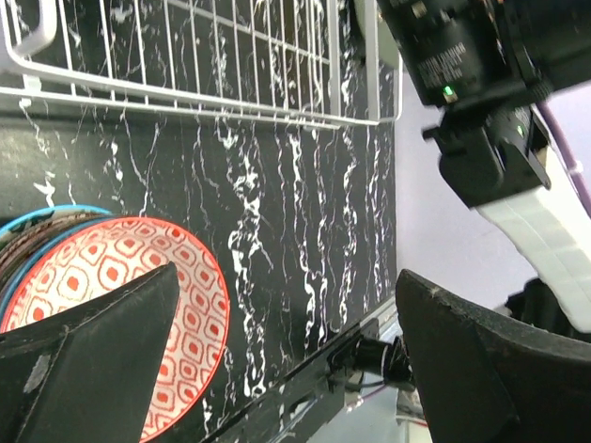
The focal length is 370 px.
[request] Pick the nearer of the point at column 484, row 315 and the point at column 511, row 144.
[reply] The point at column 484, row 315
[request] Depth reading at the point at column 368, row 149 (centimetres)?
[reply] Roughly 71.7 cm
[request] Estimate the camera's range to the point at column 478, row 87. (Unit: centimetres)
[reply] Roughly 23.6 cm
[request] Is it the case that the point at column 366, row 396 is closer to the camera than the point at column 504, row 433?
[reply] No
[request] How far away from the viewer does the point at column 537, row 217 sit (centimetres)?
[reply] Roughly 28.4 cm
